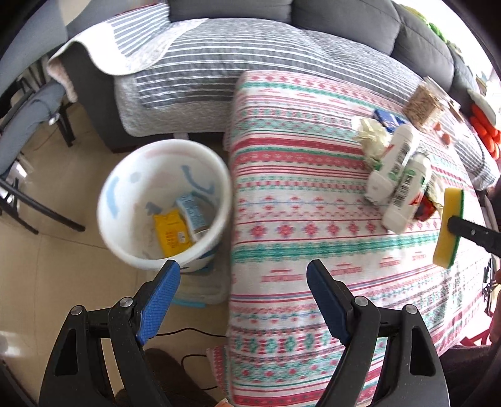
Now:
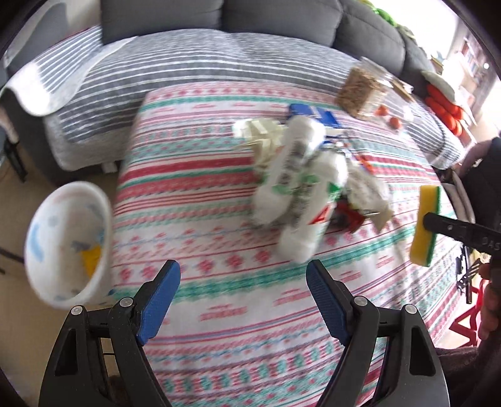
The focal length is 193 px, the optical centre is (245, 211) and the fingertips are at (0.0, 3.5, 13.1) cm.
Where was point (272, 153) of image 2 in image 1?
[380, 148]
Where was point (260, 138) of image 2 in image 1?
[369, 134]
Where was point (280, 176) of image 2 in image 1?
[393, 166]
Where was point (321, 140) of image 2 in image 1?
[417, 145]
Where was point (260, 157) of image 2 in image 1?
[370, 149]
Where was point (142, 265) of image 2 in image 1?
[278, 223]
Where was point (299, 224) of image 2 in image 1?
[402, 203]
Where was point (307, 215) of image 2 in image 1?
[408, 197]
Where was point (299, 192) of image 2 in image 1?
[403, 181]
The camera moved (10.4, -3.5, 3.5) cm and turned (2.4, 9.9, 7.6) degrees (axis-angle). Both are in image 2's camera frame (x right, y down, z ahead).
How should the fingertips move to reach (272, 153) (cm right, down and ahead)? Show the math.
In image 1: (380, 148)
Lens distortion: too large to triangulate
Depth by eye ≈ 20.7 cm
Right of the camera ≈ 3.0 cm
Down from the camera ≈ -6.5 cm
Offset = (right, down, depth) - fingertips = (3.0, -6.5, 20.7) - (0.0, 3.5, 13.1) = (3.0, -10.0, 7.6) cm
Is that point where the fingertips would close? no
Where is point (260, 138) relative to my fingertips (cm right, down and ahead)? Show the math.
In image 1: (369, 134)
Lens distortion: too large to triangulate
Depth by eye ≈ 20.8 cm
Right of the camera ≈ 1.7 cm
Down from the camera ≈ -8.3 cm
Offset = (right, down, depth) - fingertips = (1.7, -8.3, 20.8) - (0.0, 3.5, 13.1) = (1.7, -11.8, 7.7) cm
Is that point where the fingertips would close? no
